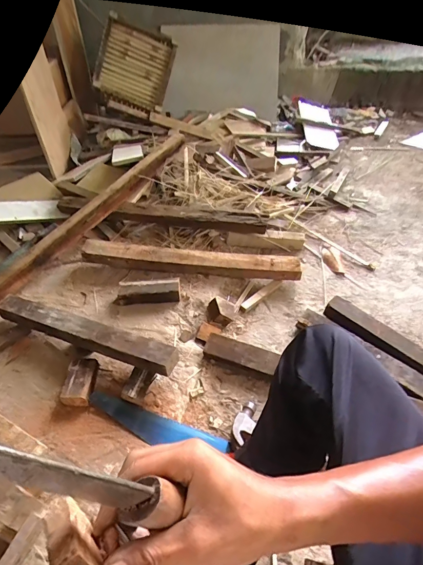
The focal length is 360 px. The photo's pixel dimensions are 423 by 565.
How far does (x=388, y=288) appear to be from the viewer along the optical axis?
111.6 cm

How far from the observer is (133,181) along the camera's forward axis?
1.25 metres

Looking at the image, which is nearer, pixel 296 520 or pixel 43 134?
pixel 296 520

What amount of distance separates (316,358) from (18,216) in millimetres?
1158

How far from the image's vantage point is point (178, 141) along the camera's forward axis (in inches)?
54.57

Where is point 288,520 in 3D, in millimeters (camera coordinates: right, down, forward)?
(54, 165, 246)

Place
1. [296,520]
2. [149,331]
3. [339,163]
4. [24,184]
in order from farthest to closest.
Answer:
[339,163], [24,184], [149,331], [296,520]

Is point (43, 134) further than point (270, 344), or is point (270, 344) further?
point (43, 134)

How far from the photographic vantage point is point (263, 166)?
148.6 centimetres

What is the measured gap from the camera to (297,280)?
110.8 cm

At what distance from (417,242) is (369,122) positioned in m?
1.03

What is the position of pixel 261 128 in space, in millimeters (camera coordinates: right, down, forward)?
(264, -813, 1895)

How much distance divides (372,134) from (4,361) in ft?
6.50

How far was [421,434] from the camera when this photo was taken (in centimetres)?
47.1

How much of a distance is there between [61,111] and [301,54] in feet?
4.52

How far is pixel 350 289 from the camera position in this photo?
3.674ft

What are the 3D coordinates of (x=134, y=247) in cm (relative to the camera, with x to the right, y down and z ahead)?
(-24.4, -11.1, 112.1)

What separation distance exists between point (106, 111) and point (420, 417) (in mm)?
1678

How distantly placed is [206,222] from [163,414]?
2.187 ft

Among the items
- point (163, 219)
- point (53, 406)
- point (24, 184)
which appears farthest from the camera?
point (24, 184)

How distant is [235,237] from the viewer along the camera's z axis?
123.6 cm

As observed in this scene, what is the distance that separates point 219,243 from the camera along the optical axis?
1267 mm

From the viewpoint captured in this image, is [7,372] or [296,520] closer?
[296,520]
